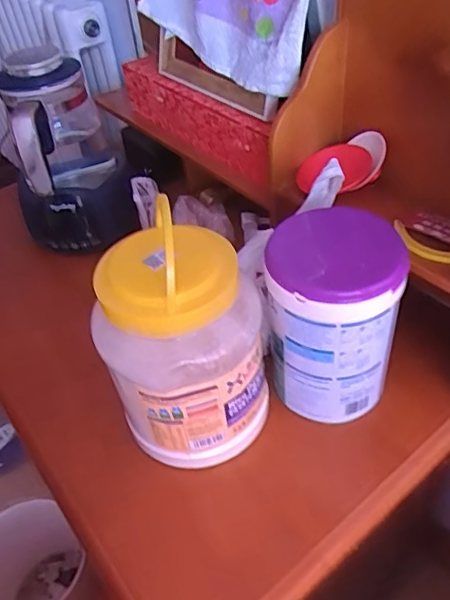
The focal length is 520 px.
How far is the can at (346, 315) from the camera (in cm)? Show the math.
Endpoints: (336, 205), (336, 424)
Real size: about 22.1 cm
Apparent size = 424 - 205 = 219 px
Depth = focal length * real size / apparent size = 520 * 22.1 / 219 = 52.5 cm
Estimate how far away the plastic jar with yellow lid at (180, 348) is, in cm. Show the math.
Endpoints: (157, 199), (256, 438)
Real size: about 24.3 cm
Apparent size = sqrt((256 - 157)^2 + (438 - 199)^2) = 259 px
Depth = focal length * real size / apparent size = 520 * 24.3 / 259 = 48.8 cm
